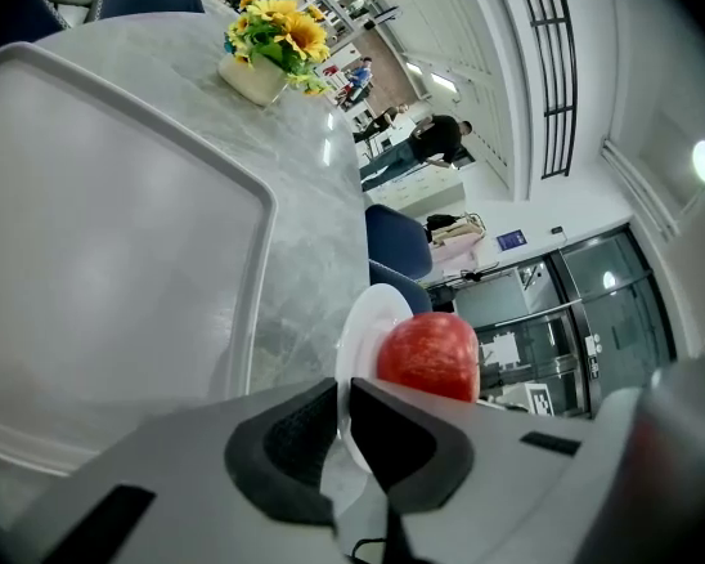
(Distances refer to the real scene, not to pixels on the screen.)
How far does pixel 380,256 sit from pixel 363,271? 33.8 cm
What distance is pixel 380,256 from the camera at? 71.5 cm
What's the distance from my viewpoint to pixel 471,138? 358.4 cm
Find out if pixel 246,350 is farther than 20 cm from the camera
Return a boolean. false
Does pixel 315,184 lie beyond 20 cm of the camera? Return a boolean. true
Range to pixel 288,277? 22.1 cm
